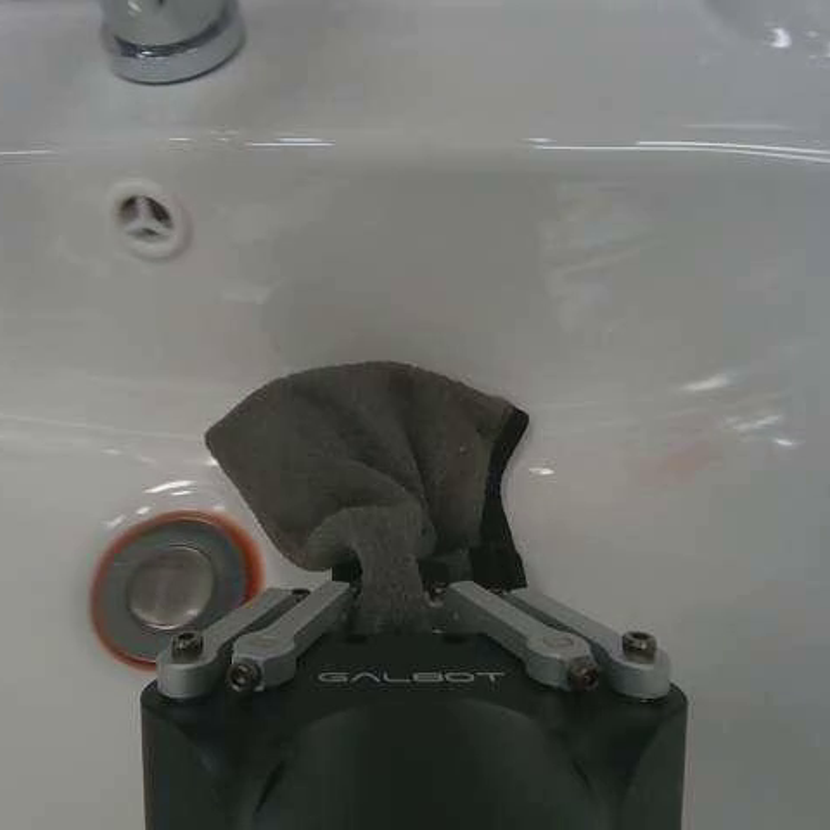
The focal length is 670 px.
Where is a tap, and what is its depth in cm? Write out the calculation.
Position in the image: (161, 42)
Edge pixels: (104, 42), (241, 42)
Size in the image = 241 - 104 = 137 px
True size ~ 4.3 cm
Depth = focal length * true size / size in the image = 670 * 4.3 / 137 = 21.0 cm
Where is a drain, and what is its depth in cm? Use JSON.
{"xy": [153, 229], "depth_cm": 20.7}
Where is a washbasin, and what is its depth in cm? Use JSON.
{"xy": [618, 215], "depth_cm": 19.8}
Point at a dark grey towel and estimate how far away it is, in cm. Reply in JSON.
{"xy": [400, 493], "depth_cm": 19.3}
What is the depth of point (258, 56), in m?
0.21
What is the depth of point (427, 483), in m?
0.20
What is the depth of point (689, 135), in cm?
18.5
